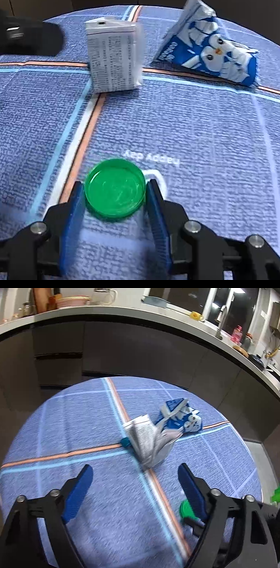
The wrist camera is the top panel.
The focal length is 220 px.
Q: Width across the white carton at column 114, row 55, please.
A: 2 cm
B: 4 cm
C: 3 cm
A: B
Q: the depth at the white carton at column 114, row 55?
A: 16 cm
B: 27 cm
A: A
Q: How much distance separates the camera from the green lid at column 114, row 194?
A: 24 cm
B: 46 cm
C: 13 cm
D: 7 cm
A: C
